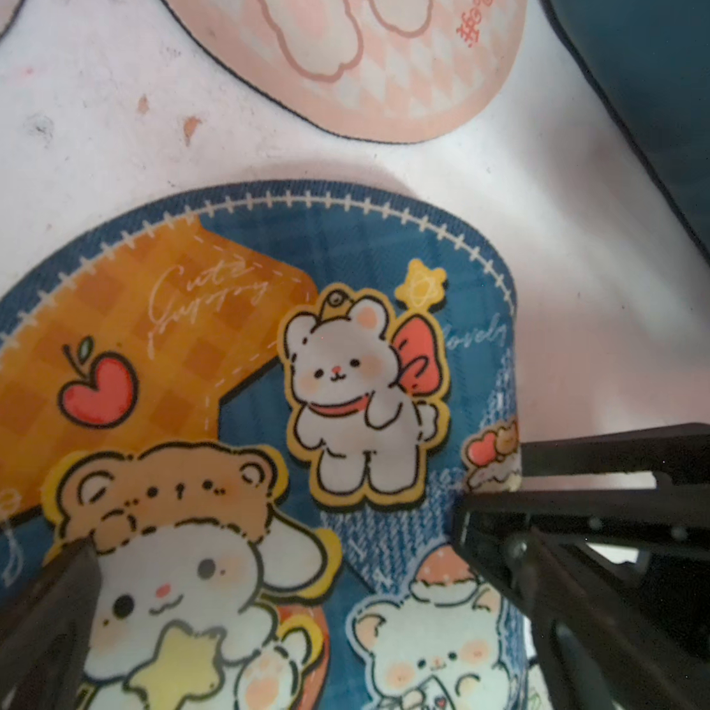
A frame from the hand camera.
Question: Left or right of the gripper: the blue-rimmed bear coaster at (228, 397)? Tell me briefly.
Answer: Left for the blue-rimmed bear coaster at (228, 397).

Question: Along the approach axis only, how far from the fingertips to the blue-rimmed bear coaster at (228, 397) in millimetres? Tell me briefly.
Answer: Something like 30 millimeters.

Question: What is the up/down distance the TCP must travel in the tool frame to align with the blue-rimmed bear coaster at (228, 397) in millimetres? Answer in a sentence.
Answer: Jog 20 millimeters up.

